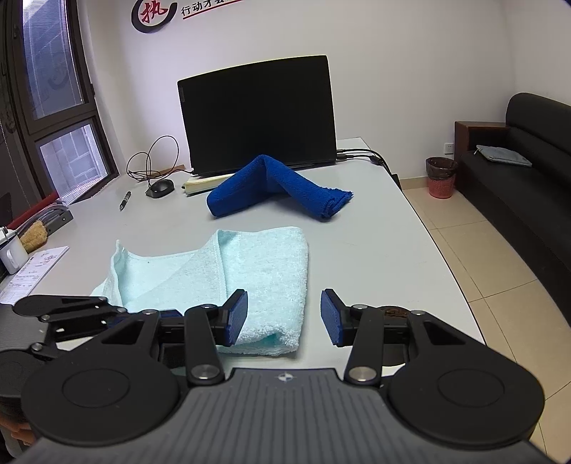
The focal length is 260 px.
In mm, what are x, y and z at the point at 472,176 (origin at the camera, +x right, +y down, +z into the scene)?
(1298, -381, 1463)

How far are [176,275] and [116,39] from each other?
2212 millimetres

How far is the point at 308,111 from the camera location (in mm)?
480

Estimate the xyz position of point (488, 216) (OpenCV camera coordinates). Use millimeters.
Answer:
(1360, -102, 1387)

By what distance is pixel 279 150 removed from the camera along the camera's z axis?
526 mm

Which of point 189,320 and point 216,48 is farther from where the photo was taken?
point 216,48

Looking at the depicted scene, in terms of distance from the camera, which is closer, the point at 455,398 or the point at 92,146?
the point at 455,398

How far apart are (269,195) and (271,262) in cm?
20.3

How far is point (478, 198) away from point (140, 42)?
2668 millimetres

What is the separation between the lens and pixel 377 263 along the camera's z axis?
263 millimetres

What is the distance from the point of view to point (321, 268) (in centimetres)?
27.7

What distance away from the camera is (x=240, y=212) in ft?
1.416

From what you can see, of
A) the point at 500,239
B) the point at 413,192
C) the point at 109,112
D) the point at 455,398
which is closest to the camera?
the point at 455,398

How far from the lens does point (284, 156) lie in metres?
0.531

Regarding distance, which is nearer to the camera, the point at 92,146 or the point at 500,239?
the point at 500,239

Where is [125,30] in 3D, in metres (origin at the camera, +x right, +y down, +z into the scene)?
(-1.199, -1.539, 1.321)

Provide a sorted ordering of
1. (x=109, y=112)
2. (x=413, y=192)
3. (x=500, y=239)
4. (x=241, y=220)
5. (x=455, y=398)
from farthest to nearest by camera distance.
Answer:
(x=413, y=192) > (x=109, y=112) > (x=500, y=239) > (x=241, y=220) > (x=455, y=398)

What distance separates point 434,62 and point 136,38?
2.193 metres

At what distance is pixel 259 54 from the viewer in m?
1.494

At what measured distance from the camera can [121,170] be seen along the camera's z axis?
1735mm

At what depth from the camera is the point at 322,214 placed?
34.8 cm

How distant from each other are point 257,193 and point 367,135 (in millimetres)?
1609

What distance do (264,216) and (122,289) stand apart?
0.755 feet
